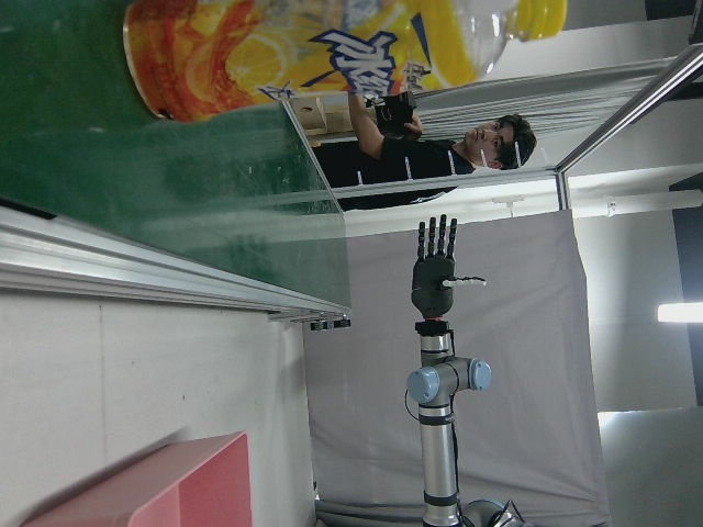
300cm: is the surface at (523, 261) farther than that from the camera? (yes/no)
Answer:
no
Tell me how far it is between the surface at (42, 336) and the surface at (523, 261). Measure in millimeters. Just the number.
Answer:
1489
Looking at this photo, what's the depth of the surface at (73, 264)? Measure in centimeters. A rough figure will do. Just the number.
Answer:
21
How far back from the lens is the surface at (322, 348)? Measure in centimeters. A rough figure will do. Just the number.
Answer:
171
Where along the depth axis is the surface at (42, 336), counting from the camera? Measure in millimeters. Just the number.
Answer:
470
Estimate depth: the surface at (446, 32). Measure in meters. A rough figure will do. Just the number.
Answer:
0.24
